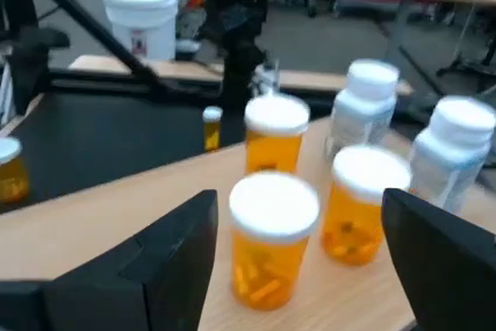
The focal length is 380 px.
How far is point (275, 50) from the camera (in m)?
3.102
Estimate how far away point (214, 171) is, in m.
0.312
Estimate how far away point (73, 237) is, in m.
0.241
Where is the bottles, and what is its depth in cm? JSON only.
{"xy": [271, 236], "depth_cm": 17.4}
